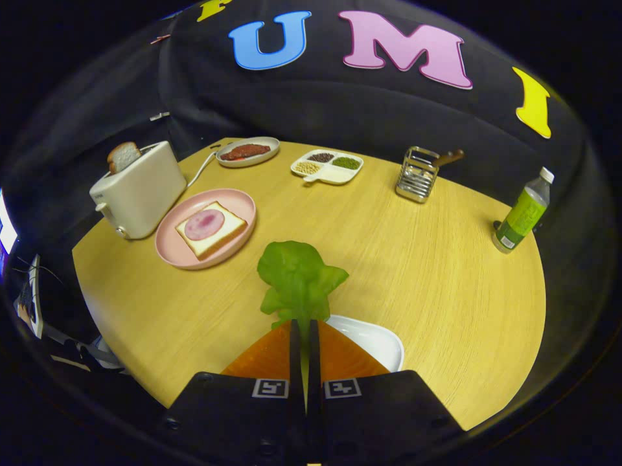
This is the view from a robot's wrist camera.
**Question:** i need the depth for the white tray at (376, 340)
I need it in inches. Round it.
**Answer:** About 8 inches.

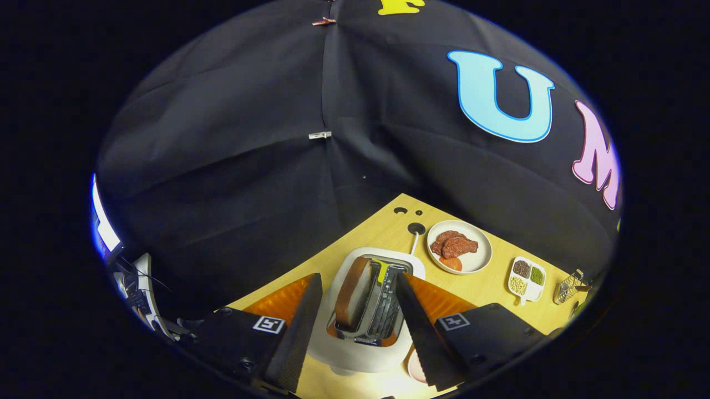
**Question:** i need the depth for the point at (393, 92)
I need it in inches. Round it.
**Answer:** About 20 inches.

